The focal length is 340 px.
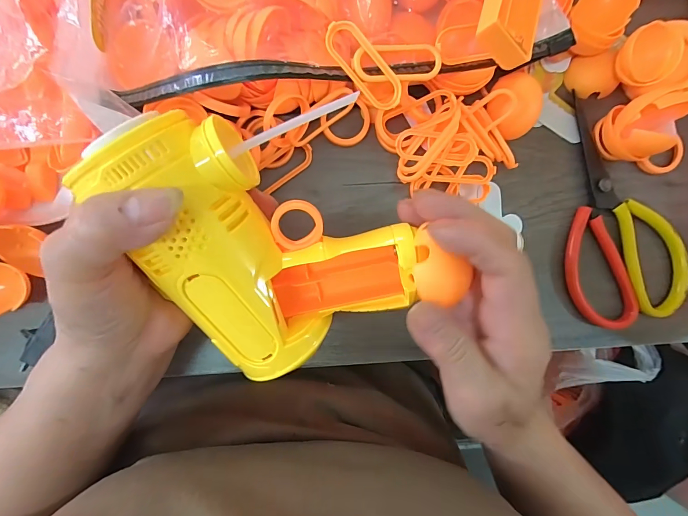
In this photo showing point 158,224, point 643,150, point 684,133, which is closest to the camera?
point 158,224

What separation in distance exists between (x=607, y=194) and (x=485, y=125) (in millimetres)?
109

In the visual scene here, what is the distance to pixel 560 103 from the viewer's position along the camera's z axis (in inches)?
10.25

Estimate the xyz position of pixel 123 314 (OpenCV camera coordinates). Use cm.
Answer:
(-9.5, 2.5, 14.9)

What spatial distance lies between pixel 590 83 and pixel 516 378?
0.234 m

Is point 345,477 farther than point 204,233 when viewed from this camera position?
Yes

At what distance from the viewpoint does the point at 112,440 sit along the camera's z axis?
195 millimetres

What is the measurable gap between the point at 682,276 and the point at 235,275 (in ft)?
1.056

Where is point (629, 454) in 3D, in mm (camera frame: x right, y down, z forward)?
(373, 257, 450)

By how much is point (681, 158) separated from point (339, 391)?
31.2cm

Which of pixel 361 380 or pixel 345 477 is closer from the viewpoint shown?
pixel 345 477

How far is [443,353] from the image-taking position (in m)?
0.155

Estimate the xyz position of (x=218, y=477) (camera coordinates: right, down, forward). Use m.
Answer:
(-0.058, 0.102, 0.160)

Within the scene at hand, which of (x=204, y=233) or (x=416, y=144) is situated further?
(x=416, y=144)

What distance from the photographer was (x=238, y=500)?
149 mm

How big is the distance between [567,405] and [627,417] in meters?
0.067

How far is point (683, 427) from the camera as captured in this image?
0.443 m

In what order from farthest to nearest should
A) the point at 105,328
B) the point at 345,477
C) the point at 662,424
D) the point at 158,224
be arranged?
the point at 662,424 → the point at 345,477 → the point at 105,328 → the point at 158,224

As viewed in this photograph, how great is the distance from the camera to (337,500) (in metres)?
0.157

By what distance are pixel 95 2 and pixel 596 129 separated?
1.110 feet

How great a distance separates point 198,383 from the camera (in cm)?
26.8

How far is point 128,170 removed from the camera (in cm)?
12.4

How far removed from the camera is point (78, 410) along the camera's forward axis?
0.553 ft
